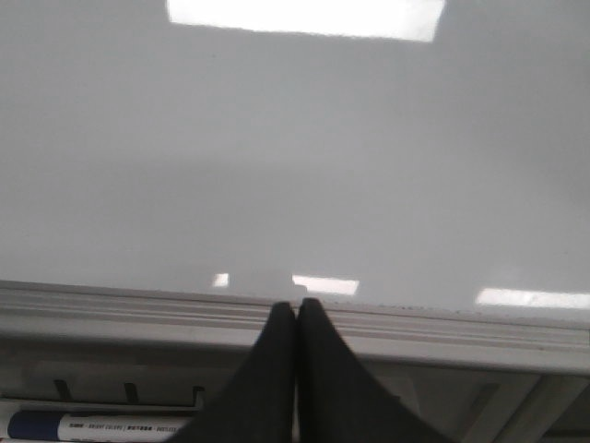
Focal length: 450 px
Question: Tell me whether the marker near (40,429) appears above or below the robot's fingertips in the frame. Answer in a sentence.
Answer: The marker near (40,429) appears below the robot's fingertips in the frame.

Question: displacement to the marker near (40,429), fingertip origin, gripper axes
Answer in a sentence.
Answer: It's 14.2 centimeters left, 12.9 centimeters down and 9.6 centimeters forward.

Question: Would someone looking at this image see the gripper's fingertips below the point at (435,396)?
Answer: No.

